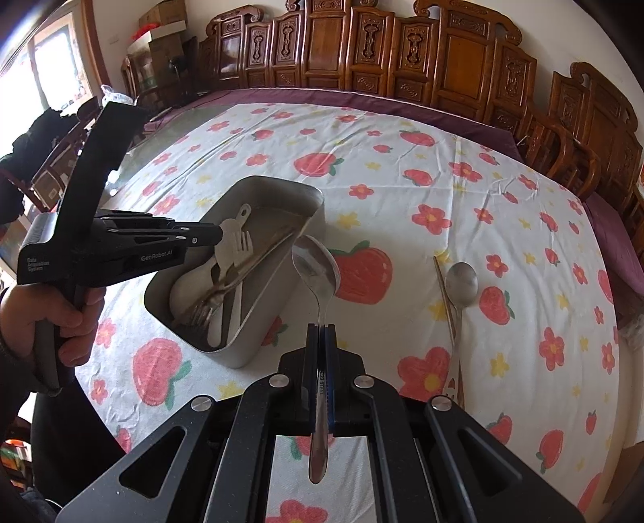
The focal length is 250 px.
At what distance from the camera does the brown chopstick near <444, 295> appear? 245 millimetres
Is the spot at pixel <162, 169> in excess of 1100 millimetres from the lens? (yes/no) no
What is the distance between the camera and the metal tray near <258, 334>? 214 millimetres
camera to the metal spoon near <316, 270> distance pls 135 millimetres
